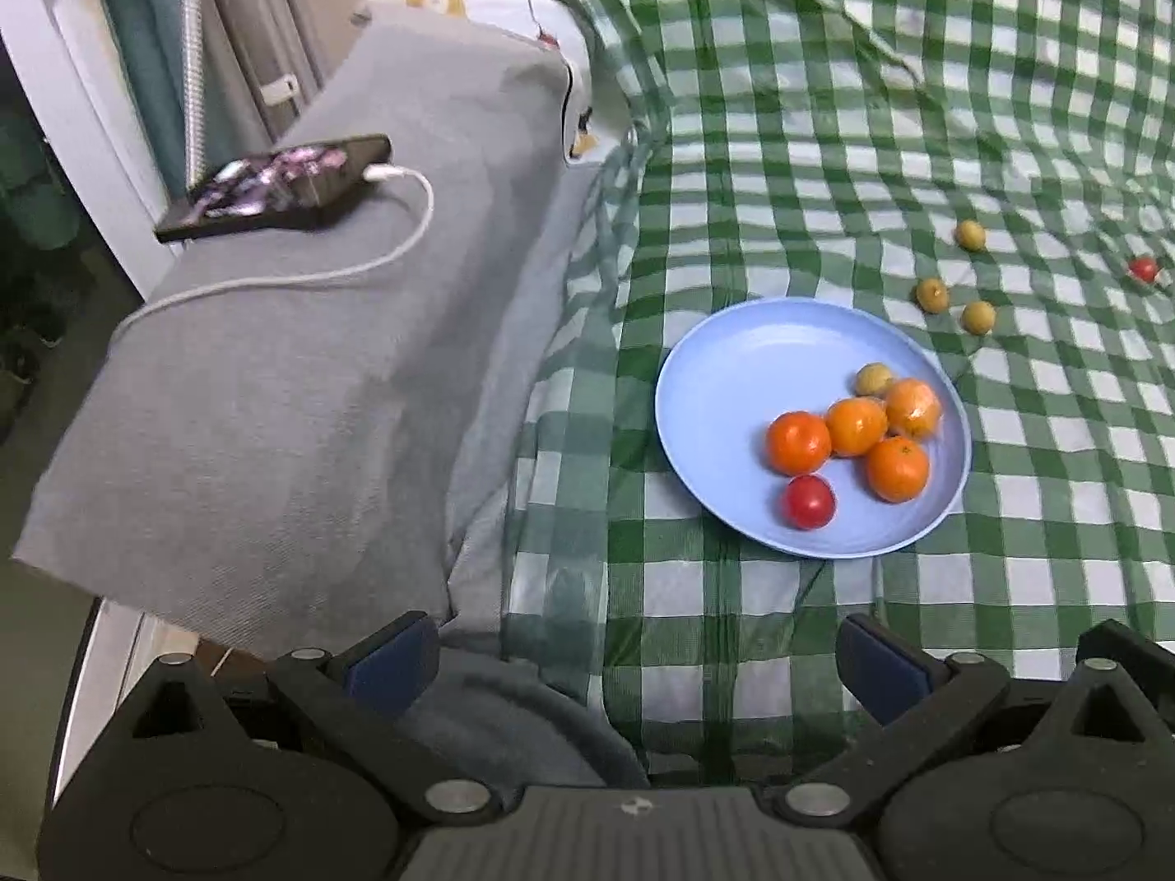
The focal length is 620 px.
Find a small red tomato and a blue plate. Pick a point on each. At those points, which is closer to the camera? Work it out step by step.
Small red tomato: at (806, 498), depth ≈ 32.3 cm
Blue plate: at (756, 360), depth ≈ 39.8 cm
Compare the depths: 32.3 < 39.8
Closer: small red tomato
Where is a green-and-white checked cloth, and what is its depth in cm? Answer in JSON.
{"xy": [1099, 90], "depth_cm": 48.0}
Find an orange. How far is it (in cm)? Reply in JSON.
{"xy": [894, 465], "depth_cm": 33.2}
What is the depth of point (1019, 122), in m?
0.54
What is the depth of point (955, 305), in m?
0.45
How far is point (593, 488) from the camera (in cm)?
32.6
